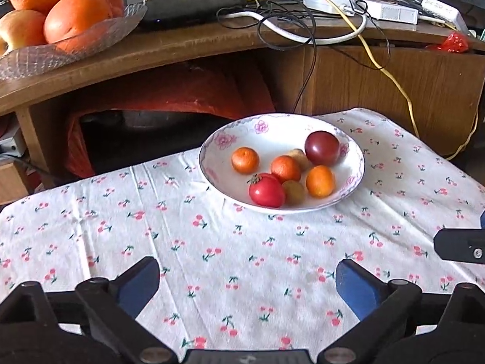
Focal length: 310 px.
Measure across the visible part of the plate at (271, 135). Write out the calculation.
Real size ≈ 17.9 cm
Edges: (199, 163), (364, 163)
Size in the image = 364 − 199 = 165 px
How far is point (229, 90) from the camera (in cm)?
49.8
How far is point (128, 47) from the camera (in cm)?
34.0
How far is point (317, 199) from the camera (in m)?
0.313
